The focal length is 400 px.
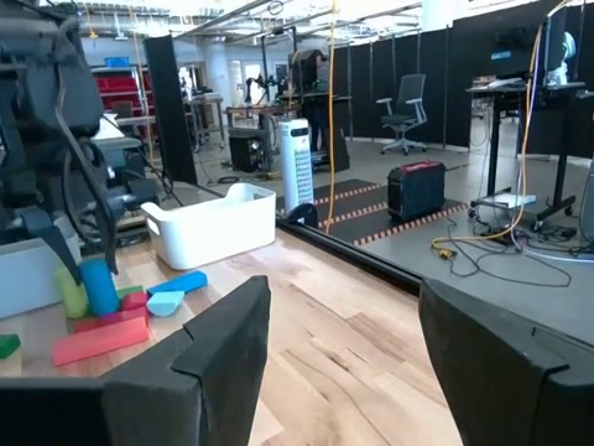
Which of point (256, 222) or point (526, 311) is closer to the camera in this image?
point (256, 222)

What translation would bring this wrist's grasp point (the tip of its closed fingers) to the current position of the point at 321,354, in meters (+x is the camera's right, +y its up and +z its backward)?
(0.010, -0.110, -0.282)

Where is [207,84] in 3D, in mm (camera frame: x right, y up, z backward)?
(-1148, 1769, -5178)

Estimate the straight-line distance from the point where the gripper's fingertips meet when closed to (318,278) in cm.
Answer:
44.8

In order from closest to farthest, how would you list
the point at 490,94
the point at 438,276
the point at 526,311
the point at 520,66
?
the point at 526,311 → the point at 438,276 → the point at 520,66 → the point at 490,94

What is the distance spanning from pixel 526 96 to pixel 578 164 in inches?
64.74

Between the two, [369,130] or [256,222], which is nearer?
[256,222]

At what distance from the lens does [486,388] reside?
7.5cm

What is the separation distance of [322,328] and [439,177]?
3.34 meters

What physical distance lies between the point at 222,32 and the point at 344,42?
1646mm

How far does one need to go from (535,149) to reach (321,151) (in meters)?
2.25

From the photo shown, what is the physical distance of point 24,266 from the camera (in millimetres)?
495

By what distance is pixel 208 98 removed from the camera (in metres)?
5.08

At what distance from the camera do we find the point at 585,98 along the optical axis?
9.104ft

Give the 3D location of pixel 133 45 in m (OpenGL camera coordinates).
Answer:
(-1.917, 2.077, -4.728)

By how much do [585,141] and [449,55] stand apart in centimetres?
195.8

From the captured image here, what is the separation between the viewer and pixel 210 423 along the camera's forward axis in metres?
0.07

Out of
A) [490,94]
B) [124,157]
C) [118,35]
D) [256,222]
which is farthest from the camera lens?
[118,35]

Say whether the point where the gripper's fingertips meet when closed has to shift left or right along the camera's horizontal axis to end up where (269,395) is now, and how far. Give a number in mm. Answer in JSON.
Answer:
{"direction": "left", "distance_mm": 37}

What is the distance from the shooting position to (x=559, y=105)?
8.448 ft

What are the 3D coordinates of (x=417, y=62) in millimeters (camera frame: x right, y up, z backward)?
(1514, 2008, -4980)

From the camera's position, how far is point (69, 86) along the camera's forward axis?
369 millimetres

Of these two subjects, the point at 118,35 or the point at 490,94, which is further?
the point at 118,35

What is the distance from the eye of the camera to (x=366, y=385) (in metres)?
0.34

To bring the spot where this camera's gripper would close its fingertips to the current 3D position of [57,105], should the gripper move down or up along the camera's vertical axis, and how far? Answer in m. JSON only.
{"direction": "up", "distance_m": 0.123}

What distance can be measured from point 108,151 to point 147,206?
1.764 ft

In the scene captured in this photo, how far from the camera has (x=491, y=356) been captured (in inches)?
2.86
